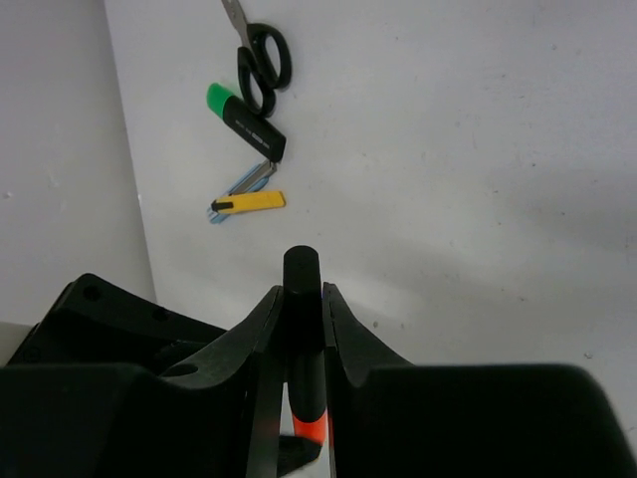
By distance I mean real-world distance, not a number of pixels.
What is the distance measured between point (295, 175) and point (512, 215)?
0.167 metres

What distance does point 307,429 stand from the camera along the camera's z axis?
16.1 centimetres

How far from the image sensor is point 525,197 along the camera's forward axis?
17.5cm

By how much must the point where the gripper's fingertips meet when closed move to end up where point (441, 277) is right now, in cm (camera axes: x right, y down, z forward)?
(7.3, 0.1, 7.1)

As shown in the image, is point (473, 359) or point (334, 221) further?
point (334, 221)

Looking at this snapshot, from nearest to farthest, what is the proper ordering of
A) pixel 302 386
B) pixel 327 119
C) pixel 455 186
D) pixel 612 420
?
pixel 612 420, pixel 302 386, pixel 455 186, pixel 327 119

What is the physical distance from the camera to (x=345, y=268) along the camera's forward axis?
281mm

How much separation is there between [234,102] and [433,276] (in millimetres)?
218

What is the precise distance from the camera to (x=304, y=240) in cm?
31.3

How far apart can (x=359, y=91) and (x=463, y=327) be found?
0.149 metres

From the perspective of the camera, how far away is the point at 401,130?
0.717ft

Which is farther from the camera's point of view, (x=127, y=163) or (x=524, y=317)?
(x=127, y=163)

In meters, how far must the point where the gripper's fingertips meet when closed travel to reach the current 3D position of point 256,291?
0.254

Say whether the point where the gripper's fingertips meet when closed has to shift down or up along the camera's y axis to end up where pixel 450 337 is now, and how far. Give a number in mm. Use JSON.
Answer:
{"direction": "down", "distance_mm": 35}

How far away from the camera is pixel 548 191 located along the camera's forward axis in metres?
0.167

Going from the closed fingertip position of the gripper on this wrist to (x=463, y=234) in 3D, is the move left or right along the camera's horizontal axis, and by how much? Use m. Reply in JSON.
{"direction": "right", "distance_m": 0.079}

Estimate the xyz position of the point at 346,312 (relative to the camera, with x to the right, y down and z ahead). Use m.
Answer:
(0.008, 0.020, 0.112)

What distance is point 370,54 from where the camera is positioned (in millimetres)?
223

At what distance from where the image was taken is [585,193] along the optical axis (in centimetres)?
15.7

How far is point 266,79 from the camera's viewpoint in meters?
0.291

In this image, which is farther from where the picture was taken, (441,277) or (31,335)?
(441,277)

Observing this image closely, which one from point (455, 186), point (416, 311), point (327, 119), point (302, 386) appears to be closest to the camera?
point (302, 386)

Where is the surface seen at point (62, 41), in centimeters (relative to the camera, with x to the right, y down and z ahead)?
(-39.0, -30.3, 58.7)

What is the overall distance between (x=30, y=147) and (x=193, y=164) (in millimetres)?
327

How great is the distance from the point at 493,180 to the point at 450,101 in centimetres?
4.5

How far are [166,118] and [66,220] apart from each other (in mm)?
291

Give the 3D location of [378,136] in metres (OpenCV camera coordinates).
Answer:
(0.034, -0.062, 0.232)
